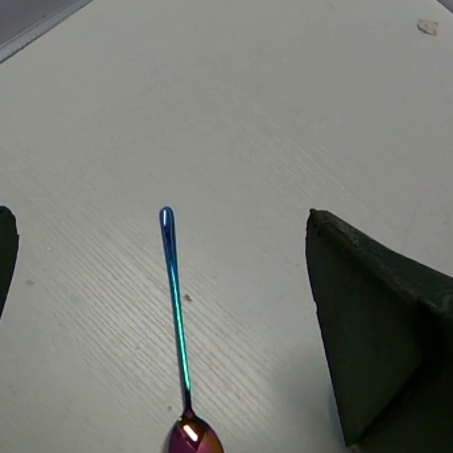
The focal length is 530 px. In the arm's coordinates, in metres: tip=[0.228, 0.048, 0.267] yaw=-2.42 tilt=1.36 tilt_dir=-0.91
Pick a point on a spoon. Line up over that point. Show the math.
Spoon: at (195, 449)
Where the gripper would land: (69, 341)
Error right in the image: about 0.088 m
Error up in the image: about -0.068 m
Image right, in the arm's axes = (cos(yaw), sin(yaw)) = (cos(-2.42), sin(-2.42)) = (-0.751, -0.661)
Image up, in the arm's axes = (-sin(yaw), cos(yaw)) = (0.661, -0.751)
Move = error right * image right + error up * image up = 0.088 * (-0.751, -0.661) + (-0.068) * (0.661, -0.751) = (-0.111, -0.007) m
Target = tip + move = (0.228, 0.048) + (-0.111, -0.007) = (0.117, 0.041) m
Distance to move = sqrt((-0.111)^2 + (-0.007)^2) = 0.111 m
Already lined up (within 0.02 m)? 0.111 >= 0.02, so no
